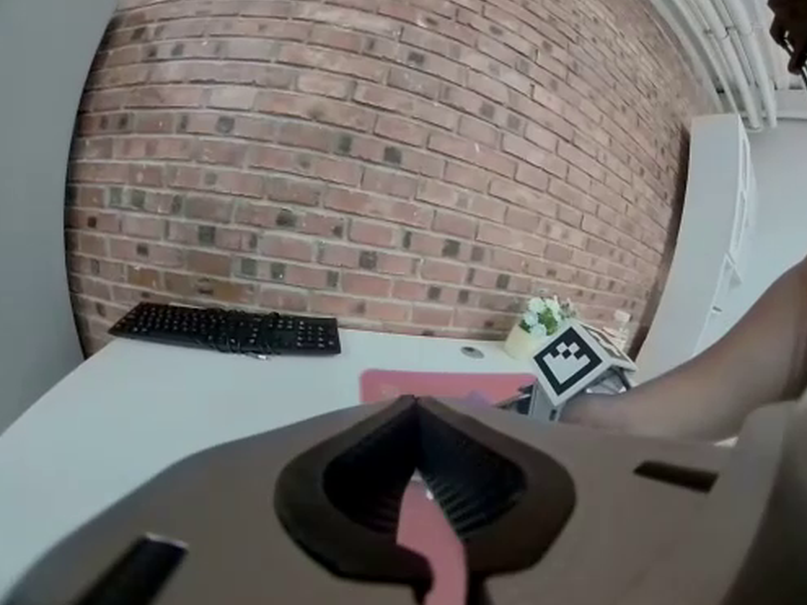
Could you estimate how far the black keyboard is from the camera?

About 385 mm.

